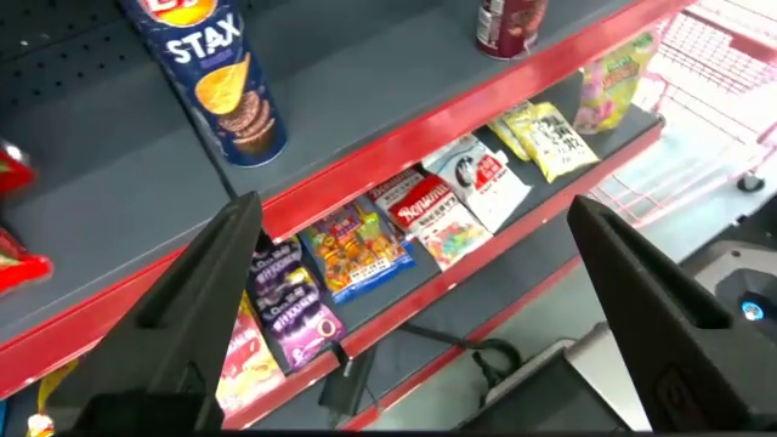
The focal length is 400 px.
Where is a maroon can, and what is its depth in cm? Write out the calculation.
Location: (511, 35)
Edges: (477, 29), (537, 29)
Size in the image = 537 - 477 = 60 px
Actual size ≈ 6.0 cm
Depth = focal length * actual size / size in the image = 400 * 6.0 / 60 = 40.0 cm
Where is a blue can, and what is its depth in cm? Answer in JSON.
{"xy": [190, 29], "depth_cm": 26.3}
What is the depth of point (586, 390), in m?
0.31
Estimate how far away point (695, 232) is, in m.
1.32
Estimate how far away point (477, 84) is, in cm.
41.0
